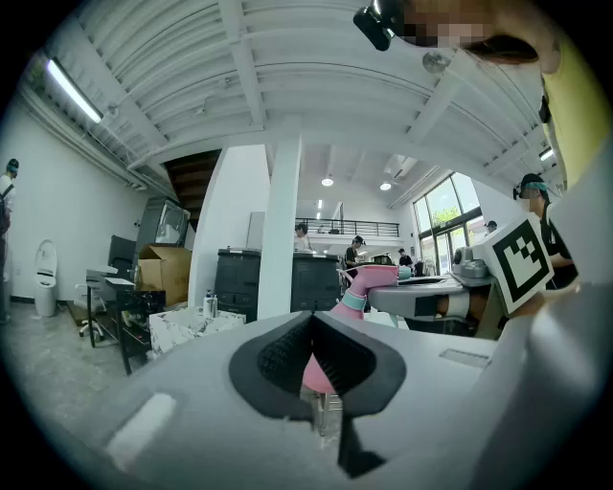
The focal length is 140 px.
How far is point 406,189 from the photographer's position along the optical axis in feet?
18.268

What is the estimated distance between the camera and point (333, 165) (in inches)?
212.01

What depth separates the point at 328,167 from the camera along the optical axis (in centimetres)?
538.0

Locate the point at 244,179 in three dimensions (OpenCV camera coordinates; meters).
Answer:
(-1.042, -1.049, 2.152)

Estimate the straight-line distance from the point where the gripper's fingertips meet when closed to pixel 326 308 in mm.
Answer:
1286

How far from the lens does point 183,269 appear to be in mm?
1253

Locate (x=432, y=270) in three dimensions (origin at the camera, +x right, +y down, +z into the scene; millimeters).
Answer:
(4880, 1072, 4628)

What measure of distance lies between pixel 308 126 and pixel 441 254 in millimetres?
6396

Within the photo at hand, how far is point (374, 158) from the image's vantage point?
186.01 inches

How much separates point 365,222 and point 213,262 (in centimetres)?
668.9

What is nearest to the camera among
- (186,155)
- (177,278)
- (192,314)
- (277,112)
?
(192,314)

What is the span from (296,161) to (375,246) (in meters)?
6.436

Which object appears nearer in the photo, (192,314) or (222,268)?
(192,314)

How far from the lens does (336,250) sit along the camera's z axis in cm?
649.3

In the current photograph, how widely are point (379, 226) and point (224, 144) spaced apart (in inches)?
281.61

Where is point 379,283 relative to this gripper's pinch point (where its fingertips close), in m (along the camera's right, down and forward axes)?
(0.078, -0.004, 0.051)

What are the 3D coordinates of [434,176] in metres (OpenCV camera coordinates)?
(5.040, -2.675, 4.404)

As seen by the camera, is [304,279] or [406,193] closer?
[304,279]

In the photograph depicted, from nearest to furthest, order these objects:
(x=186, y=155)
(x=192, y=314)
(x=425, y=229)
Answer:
(x=192, y=314) → (x=186, y=155) → (x=425, y=229)

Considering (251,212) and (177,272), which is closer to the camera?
(177,272)

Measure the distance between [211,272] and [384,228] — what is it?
7462 mm

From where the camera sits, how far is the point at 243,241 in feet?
7.459

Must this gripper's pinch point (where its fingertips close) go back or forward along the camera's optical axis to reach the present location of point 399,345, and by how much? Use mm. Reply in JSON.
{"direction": "back", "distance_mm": 54}

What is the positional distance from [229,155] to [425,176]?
21.470 feet

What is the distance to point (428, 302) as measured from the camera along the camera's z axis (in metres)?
0.105

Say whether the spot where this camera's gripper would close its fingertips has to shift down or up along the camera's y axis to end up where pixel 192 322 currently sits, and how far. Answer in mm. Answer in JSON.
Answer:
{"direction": "down", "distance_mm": 510}

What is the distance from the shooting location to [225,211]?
66.96 inches
